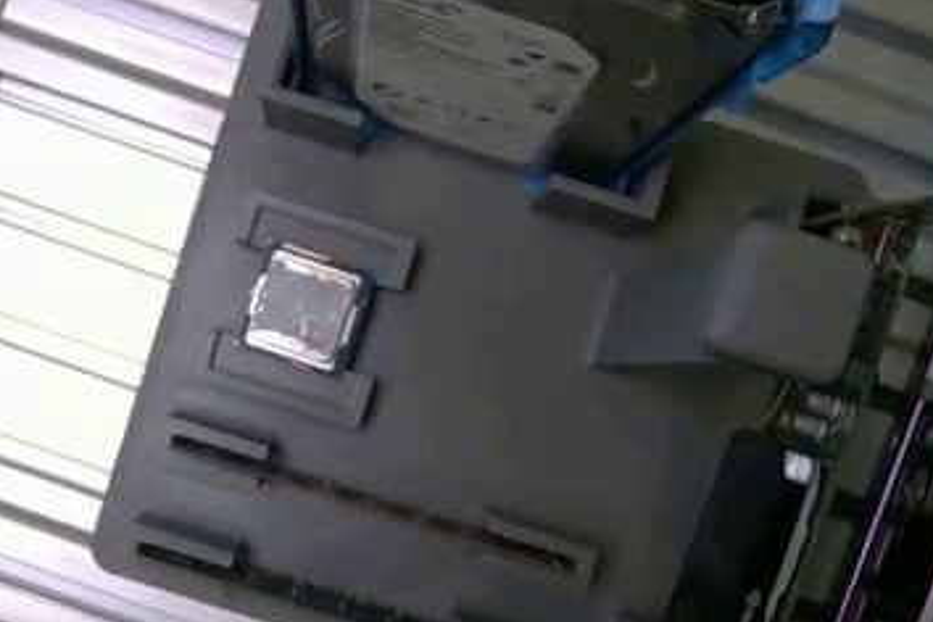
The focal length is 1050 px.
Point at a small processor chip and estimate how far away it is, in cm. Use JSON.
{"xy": [309, 301], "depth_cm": 33.9}
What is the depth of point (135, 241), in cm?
35.7
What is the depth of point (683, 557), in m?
0.349
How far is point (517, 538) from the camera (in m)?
0.337
